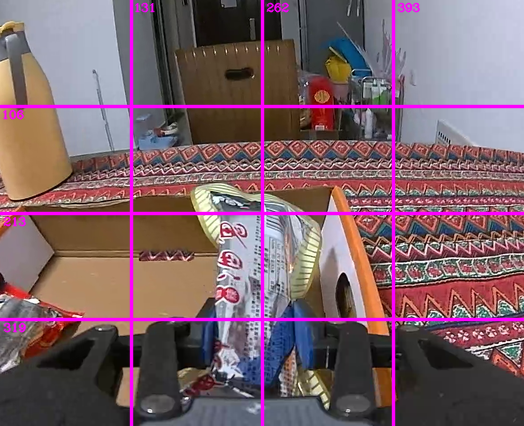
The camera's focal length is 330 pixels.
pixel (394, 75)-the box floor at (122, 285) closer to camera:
The box floor at (122, 285)
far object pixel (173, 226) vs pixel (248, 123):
Pixel (248, 123)
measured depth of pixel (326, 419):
5.0 cm
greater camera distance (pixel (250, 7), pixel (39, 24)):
Pixel (250, 7)
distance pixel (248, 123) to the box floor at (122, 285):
87.3 cm
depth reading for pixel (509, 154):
50.3 cm
